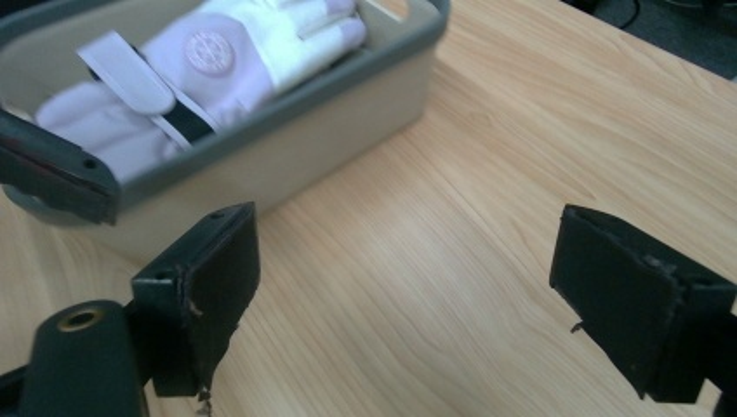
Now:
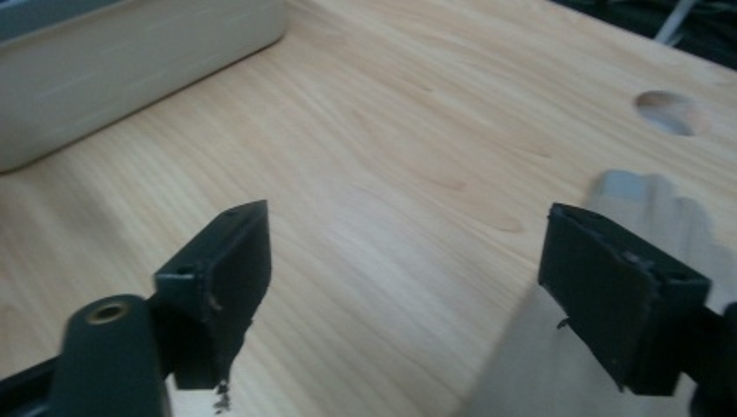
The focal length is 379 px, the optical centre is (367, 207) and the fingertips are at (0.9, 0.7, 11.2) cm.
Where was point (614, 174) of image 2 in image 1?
out of view
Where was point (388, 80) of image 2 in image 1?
[544, 180]
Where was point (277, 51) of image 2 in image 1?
[418, 131]
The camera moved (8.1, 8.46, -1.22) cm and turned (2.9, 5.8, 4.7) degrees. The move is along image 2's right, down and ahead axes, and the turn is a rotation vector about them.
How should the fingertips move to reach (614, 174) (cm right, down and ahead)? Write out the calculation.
In image 1: out of view, so can't triangulate
Estimated depth ≈ 22.1 cm
Right of the camera = (x - centre x) × depth / focal length = (614 - 367) × 22.1 / 379 = 14.4 cm
Down from the camera = (y - centre y) × depth / focal length = (174 - 207) × 22.1 / 379 = -1.9 cm
From the fingertips = (right, down, depth) - fingertips = (14.4, -1.9, 22.1) - (0.9, 0.7, 11.2) = (13.5, -2.6, 10.9) cm
Between the fingers? no
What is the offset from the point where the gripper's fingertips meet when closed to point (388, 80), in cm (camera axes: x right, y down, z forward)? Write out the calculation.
In image 1: (544, 180)
Lens distortion: small
Corrected for the turn = (544, 180) rotated by (-2.9, -5.8, -4.7) degrees = (497, 188)
Disparity in x = 497 - 388 = 109 px
Pixels from centre = 497 - 367 = 130 px
Depth = (focal length × move right - pixels from centre × move ahead) / disparity = (379 × 8.1 - 130 × (-1.22)) / 109 = (3069.9 - (-158.6)) / 109 = 3228.5 / 109 = 29.6 cm
Right of the camera = (x - centre x) × depth / focal length = (388 - 367) × 29.6 / 379 = 1.6 cm
Down from the camera = (y - centre y) × depth / focal length = (80 - 207) × 29.6 / 379 = -9.9 cm
From the fingertips = (right, down, depth) - fingertips = (1.6, -9.9, 29.6) - (0.9, 0.7, 11.2) = (0.7, -10.6, 18.4) cm
Between the fingers? no
